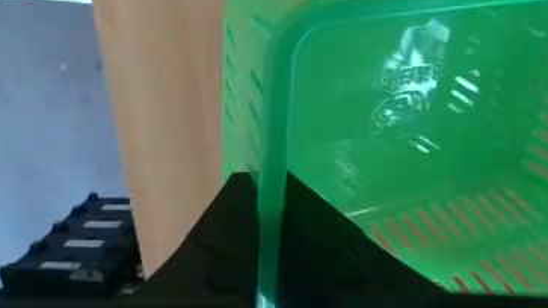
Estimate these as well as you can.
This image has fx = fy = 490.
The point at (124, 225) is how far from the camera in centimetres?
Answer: Maybe 47.3 centimetres.
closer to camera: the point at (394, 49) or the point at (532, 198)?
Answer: The point at (394, 49) is closer.
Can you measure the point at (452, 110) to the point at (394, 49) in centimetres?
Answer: Approximately 3.9 centimetres.
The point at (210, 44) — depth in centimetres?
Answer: Looks like 20.2 centimetres.
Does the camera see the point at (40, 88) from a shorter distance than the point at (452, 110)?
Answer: no
